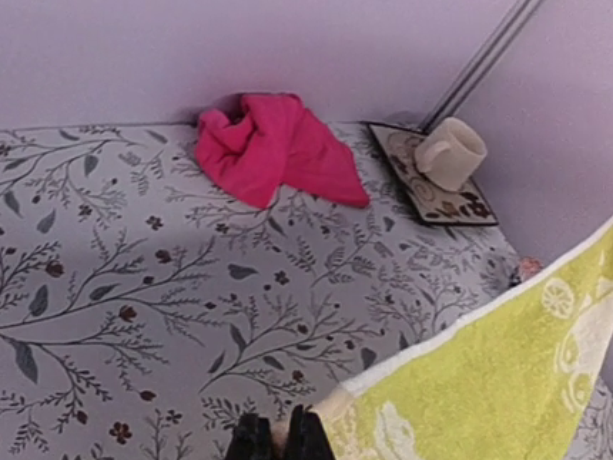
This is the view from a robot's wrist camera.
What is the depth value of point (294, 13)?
Around 20.6 inches.
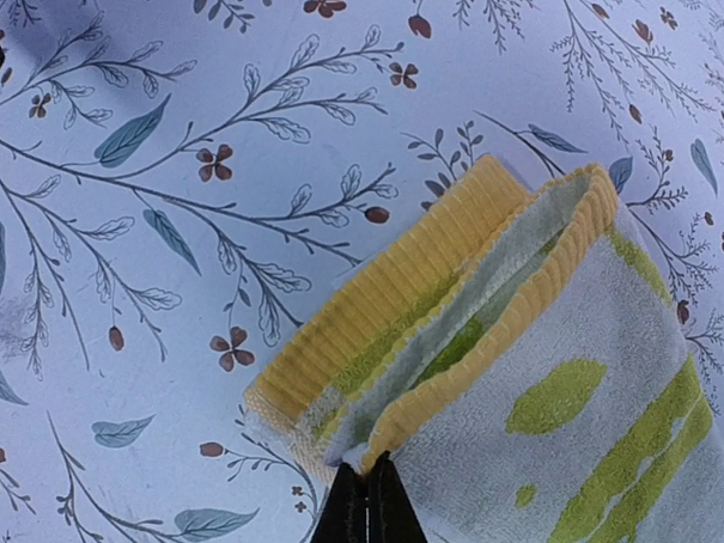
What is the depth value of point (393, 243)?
Around 4.9 inches.
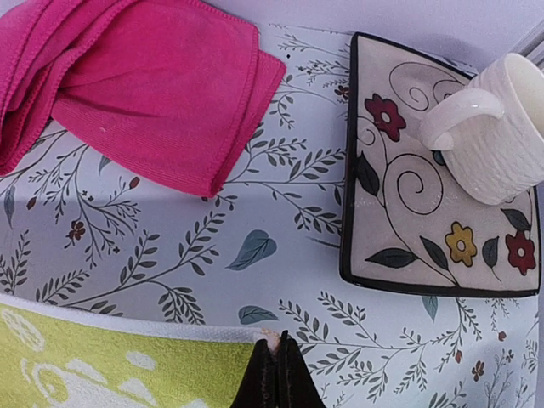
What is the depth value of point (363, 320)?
Around 6.7 inches.
